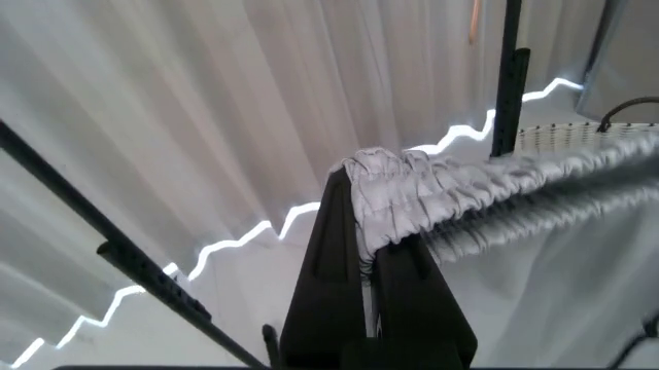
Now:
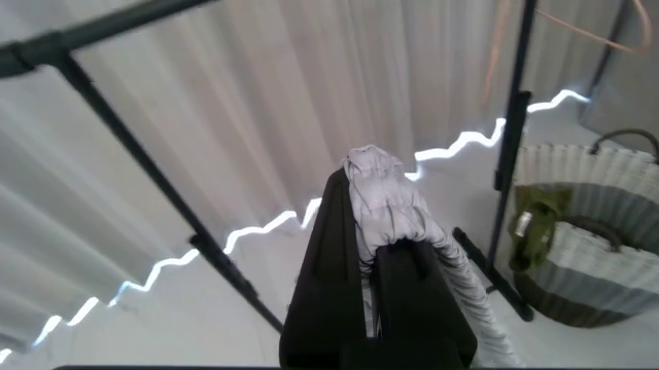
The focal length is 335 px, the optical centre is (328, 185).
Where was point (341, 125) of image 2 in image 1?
[316, 121]
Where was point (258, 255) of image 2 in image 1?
[232, 270]
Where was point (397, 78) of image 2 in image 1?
[375, 66]
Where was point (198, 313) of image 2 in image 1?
[162, 342]
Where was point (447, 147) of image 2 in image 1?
[436, 143]
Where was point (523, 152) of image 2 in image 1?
[520, 134]
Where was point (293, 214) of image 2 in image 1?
[269, 224]
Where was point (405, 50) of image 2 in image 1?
[381, 34]
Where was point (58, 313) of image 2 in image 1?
out of view
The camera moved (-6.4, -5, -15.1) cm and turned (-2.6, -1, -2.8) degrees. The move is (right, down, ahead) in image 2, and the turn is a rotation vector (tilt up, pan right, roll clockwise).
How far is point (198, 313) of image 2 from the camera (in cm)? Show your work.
In image 1: (162, 342)
Lens distortion: small
Corrected for the turn = (162, 342) rotated by (2.6, 1, 2.8) degrees = (165, 315)
Shift in x = 165 − 198 = -33 px
Pixels from centre = 165 − 328 = -163 px
Depth = (focal length × move right − pixels from centre × move ahead) / shift = (335 × (-6.4) − (-163) × (-15.1)) / (-33) = (-2144 − 2461.3) / (-33) = -4605.3 / (-33) = 139.6 cm
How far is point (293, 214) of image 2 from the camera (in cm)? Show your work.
In image 1: (269, 224)
Lens distortion: small
Corrected for the turn = (269, 224) rotated by (2.6, 1, 2.8) degrees = (274, 206)
Shift in x = 274 − 293 = -19 px
Pixels from centre = 274 − 328 = -54 px
Depth = (focal length × move right − pixels from centre × move ahead) / shift = (335 × (-6.4) − (-54) × (-15.1)) / (-19) = (-2144 − 815.4) / (-19) = -2959.4 / (-19) = 155.8 cm
